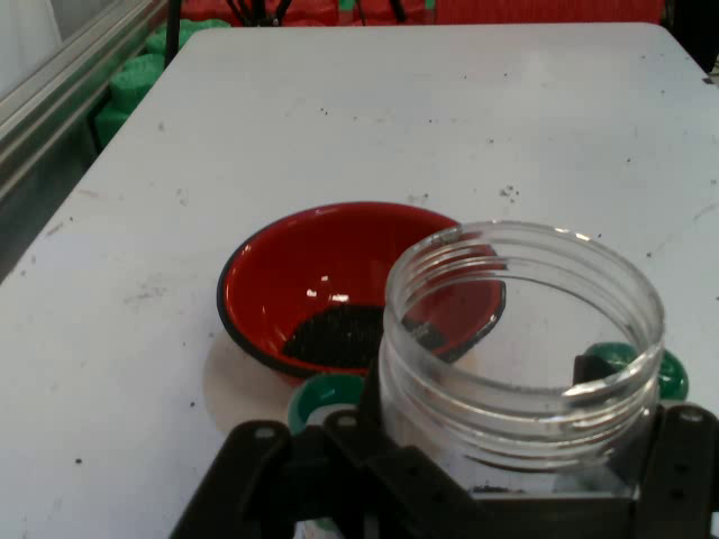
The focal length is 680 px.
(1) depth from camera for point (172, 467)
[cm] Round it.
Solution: 35 cm or so.
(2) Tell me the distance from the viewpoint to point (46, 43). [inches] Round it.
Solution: About 36 in.
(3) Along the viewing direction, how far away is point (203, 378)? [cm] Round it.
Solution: 40 cm.
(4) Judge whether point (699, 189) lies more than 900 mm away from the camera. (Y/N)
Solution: N
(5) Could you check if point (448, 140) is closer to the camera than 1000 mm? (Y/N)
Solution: Y
